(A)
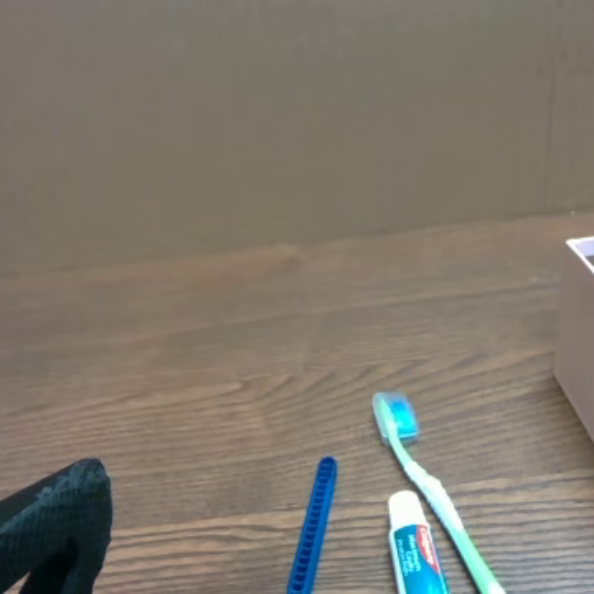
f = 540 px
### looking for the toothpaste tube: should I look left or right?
right

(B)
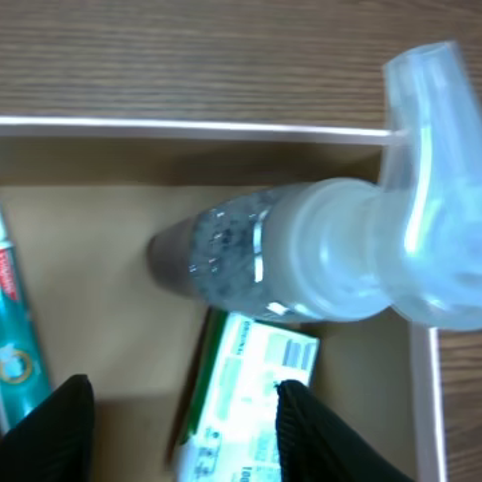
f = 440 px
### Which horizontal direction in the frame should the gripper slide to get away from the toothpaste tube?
right

